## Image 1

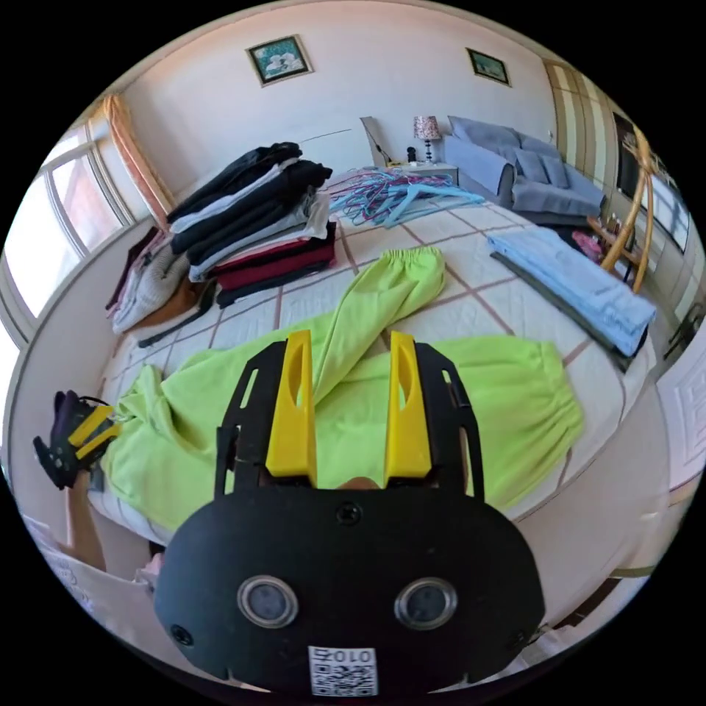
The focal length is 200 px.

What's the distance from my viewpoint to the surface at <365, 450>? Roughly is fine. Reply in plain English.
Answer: The surface at <365, 450> appears at a camera distance of 10 inches.
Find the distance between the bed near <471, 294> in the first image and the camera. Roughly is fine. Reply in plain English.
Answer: The z-distance from the camera to the bed near <471, 294> in the first image is 14 inches.
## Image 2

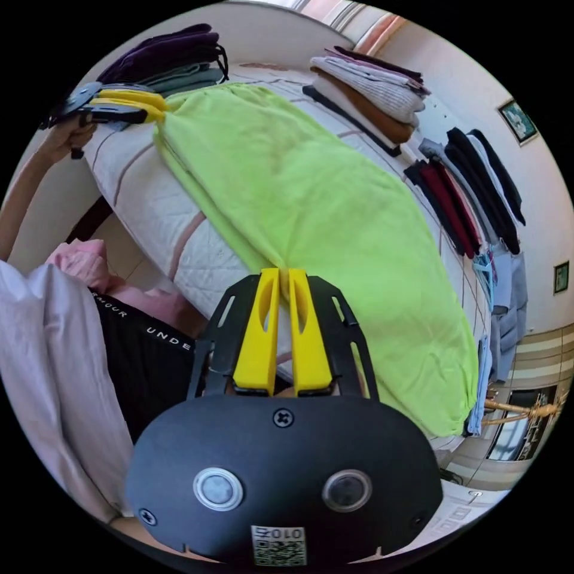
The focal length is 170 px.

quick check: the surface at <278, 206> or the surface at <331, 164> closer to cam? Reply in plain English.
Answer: Depth-wise, of the surface at <278, 206> and the surface at <331, 164>, the nearer is the surface at <278, 206>.
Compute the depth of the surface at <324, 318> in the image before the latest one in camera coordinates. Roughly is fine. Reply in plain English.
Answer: The photo places the surface at <324, 318> in the image before the latest one at a depth of 15 inches.
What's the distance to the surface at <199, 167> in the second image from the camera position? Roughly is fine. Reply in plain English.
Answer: The surface at <199, 167> in the second image lies at roughly 6 inches from the camera.
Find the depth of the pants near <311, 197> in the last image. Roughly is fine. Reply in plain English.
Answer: Relative to the camera, the pants near <311, 197> in the last image sits at a depth of 8 inches.
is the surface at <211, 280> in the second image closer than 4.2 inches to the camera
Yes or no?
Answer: no
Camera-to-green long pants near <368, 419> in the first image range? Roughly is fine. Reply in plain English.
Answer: The green long pants near <368, 419> in the first image is at a depth of 11 inches.
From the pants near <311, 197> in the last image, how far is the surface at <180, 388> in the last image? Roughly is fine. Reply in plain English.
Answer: The distance of the pants near <311, 197> in the last image from the surface at <180, 388> in the last image is about 12 inches.
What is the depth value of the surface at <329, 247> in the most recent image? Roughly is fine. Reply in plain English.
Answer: From the lens, the surface at <329, 247> in the most recent image is about 8 inches away.
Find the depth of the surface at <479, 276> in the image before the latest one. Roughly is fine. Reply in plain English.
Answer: The camera is separated from the surface at <479, 276> in the image before the latest one by 15 inches.
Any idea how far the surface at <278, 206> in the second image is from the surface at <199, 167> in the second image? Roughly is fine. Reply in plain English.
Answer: A straight line from the surface at <278, 206> in the second image to the surface at <199, 167> in the second image would be 5 inches long.
